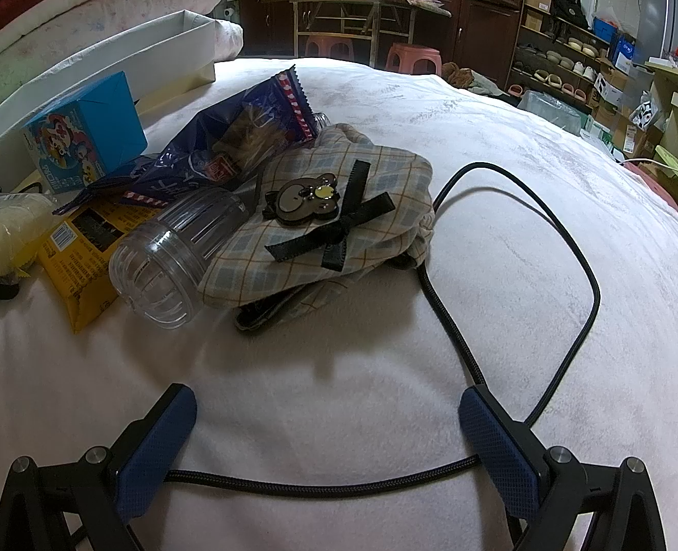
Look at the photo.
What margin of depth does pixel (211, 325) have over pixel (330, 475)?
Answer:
~3.8 cm
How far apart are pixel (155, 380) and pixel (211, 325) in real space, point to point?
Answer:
~3.6 cm
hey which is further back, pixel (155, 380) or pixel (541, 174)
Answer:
pixel (541, 174)
